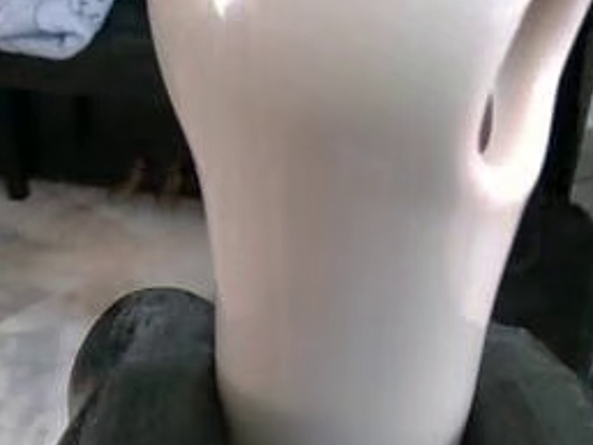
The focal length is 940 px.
* **camera-to-point (363,388) distance (inches):** 2.6
* **point (116,370) range from camera (inches):** 2.9
* **point (238,353) distance from lens (inches):** 2.7
